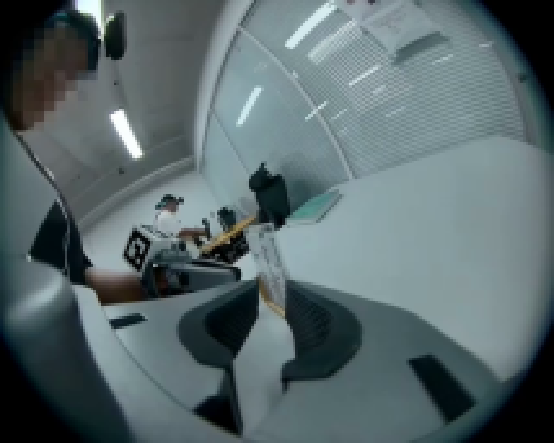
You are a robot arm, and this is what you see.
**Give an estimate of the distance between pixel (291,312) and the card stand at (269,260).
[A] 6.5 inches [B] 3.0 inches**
B

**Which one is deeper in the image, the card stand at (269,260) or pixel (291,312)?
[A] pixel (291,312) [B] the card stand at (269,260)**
B

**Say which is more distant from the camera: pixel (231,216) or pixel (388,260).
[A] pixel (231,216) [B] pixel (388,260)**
A

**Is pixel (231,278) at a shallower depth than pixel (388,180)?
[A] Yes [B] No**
A

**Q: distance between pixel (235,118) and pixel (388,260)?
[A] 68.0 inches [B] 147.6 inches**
A

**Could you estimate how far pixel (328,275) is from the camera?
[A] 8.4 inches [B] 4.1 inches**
A

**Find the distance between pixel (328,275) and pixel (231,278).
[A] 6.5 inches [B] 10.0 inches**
A

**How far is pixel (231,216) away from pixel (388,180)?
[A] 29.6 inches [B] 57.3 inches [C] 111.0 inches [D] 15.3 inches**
C

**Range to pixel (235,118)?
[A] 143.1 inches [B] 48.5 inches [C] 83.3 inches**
B

